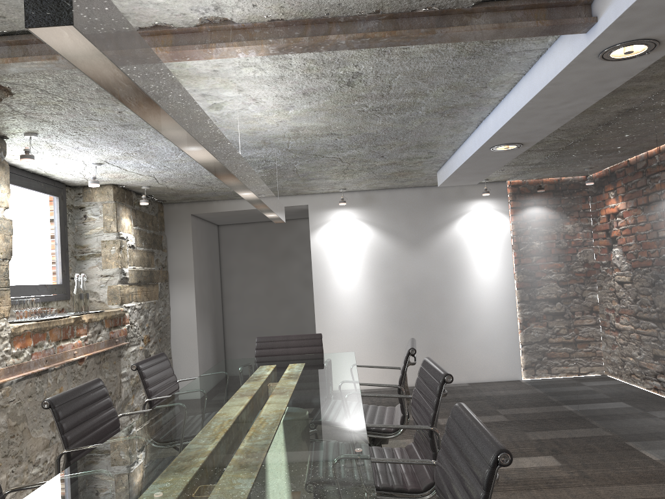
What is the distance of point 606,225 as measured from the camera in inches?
157

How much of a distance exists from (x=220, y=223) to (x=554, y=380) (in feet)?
14.6

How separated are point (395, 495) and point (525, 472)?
5.27 feet

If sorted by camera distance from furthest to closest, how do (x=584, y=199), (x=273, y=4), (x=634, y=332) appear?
(x=584, y=199) → (x=634, y=332) → (x=273, y=4)

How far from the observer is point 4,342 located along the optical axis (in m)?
3.19

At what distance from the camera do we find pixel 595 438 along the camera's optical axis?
13.1 ft

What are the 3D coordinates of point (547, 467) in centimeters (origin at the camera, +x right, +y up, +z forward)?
(130, -132, 348)

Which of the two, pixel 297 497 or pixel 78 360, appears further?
pixel 78 360

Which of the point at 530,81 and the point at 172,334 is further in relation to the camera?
the point at 172,334

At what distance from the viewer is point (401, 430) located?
2.93 metres

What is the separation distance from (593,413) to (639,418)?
28.9 inches

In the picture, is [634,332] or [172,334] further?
[172,334]

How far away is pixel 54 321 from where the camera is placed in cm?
371

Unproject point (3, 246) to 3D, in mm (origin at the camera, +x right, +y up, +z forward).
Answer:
(-1847, 16, 3235)

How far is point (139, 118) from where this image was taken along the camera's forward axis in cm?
312

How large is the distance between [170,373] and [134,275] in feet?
6.66

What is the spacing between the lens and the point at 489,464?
124 cm

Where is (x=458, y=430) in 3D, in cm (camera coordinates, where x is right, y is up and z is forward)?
(34, -49, 156)

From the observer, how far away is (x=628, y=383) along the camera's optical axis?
3.82 meters

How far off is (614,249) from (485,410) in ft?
6.05

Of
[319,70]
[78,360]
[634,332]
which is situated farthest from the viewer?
[78,360]

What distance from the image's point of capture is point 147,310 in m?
5.55

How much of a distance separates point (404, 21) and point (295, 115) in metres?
1.27
